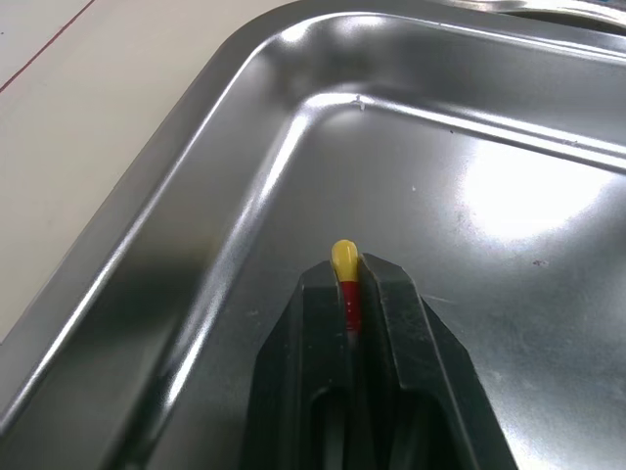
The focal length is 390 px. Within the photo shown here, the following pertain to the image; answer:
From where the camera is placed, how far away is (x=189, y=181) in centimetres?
10.3

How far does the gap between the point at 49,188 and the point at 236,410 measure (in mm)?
91

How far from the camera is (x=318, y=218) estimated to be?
0.113 metres

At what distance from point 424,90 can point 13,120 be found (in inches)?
5.69

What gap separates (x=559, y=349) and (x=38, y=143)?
0.554ft

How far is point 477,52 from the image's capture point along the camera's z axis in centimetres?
12.0

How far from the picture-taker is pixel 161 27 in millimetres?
159

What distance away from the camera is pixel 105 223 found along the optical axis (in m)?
0.088

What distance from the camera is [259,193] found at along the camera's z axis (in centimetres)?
11.8

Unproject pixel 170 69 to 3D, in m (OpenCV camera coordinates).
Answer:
(-0.055, -0.064, 0.146)

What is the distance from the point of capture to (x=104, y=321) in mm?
85

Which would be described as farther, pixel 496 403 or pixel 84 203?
pixel 84 203

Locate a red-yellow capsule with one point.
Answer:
(344, 276)

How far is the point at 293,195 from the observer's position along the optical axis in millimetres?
117

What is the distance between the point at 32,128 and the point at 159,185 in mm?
75

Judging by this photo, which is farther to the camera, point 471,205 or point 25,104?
point 25,104

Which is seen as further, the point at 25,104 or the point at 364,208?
the point at 25,104

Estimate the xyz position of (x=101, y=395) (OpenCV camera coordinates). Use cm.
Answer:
(-4.8, 3.5, 8.5)
